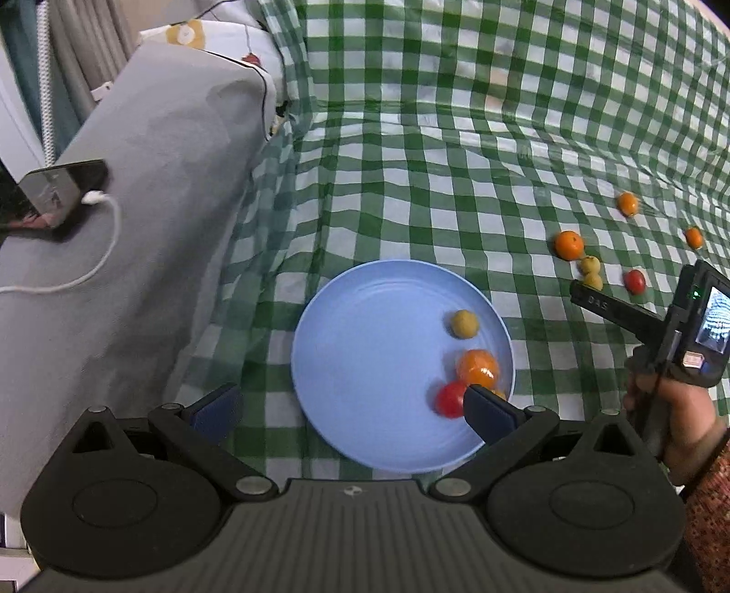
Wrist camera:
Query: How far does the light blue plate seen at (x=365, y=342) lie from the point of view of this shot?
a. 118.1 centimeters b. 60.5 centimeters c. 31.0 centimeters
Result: c
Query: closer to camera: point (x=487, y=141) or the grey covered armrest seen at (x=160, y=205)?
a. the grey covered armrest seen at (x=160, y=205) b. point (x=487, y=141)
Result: a
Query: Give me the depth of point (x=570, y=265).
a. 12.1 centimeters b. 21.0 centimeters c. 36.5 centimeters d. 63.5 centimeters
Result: c
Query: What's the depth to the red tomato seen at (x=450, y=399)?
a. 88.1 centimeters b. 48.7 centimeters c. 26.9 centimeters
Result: c
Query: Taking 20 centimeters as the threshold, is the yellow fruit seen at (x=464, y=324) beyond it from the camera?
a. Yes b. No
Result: a
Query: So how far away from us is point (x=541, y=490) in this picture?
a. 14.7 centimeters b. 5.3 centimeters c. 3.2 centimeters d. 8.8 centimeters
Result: b
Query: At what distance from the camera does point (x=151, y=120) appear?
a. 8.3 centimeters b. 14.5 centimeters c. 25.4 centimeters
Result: c
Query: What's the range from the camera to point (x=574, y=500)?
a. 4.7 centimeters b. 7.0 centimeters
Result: a
